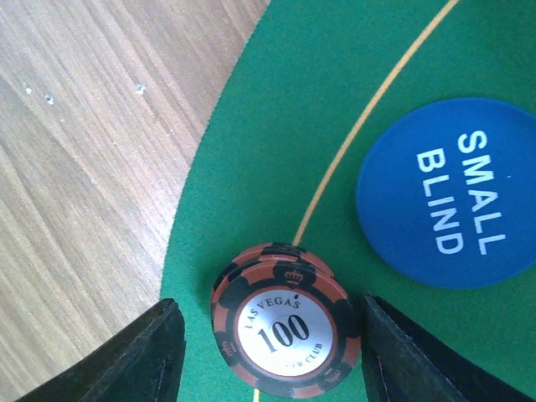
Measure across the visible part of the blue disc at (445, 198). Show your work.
Actual size ≈ 4.8 cm
Edges: (445, 100), (445, 287)
Apparent size = 287 − 100 = 187 px
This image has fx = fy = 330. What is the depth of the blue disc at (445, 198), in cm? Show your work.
Depth = focal length × actual size ÷ apparent size = 330 × 4.8 ÷ 187 = 8.5 cm
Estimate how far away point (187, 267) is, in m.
0.10
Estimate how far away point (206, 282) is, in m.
0.10
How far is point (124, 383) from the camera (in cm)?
6.0
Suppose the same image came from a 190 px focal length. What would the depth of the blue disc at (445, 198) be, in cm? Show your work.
Depth = focal length × actual size ÷ apparent size = 190 × 4.8 ÷ 187 = 4.9 cm
